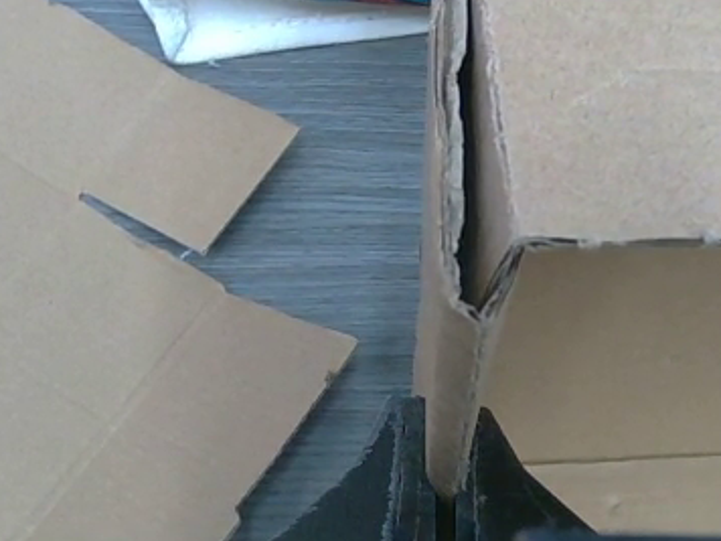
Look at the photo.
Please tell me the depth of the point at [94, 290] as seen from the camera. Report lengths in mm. Approximately 272 millimetres.
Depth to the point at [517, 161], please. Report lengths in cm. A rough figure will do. Approximately 9 centimetres.
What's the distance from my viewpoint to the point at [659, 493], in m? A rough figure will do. Approximately 0.23 metres.
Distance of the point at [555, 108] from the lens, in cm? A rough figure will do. Approximately 9 centimetres.
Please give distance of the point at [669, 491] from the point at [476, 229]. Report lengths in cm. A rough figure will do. Approximately 17 centimetres.
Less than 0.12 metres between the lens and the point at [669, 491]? No.
